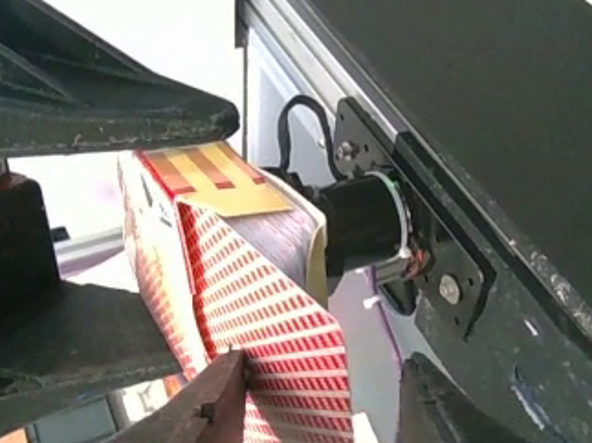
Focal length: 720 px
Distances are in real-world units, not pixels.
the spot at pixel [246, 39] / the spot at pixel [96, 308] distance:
54.8 cm
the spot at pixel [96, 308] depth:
22.9 cm
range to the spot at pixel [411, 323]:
55.2 cm
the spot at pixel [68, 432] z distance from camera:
236.8 cm
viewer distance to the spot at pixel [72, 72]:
19.5 cm
